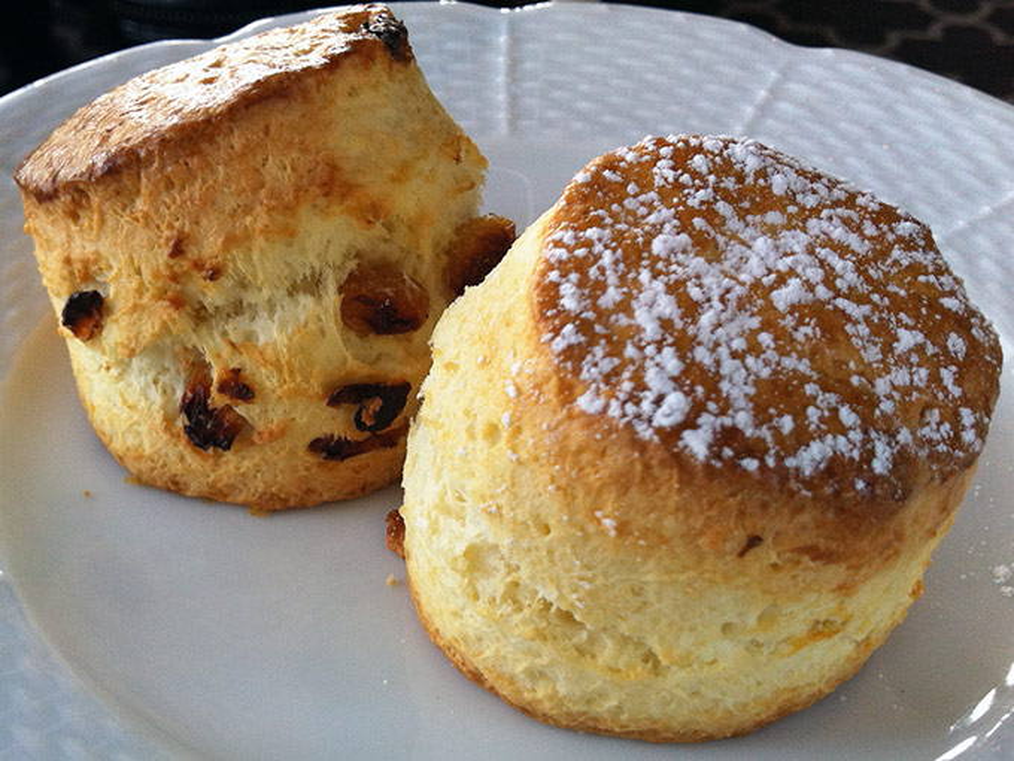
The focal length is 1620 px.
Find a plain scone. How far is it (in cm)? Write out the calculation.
Location: (692, 442)
Opposite edges: (491, 688), (885, 205)
Size in the image = √((885 - 491)² + (688 - 205)²) = 623 px
Actual size ≈ 7.0 cm
Depth = focal length × actual size / size in the image = 1620 × 7.0 / 623 = 18.2 cm
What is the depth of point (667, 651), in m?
0.180
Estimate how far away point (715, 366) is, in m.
0.178
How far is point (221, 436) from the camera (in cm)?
21.2
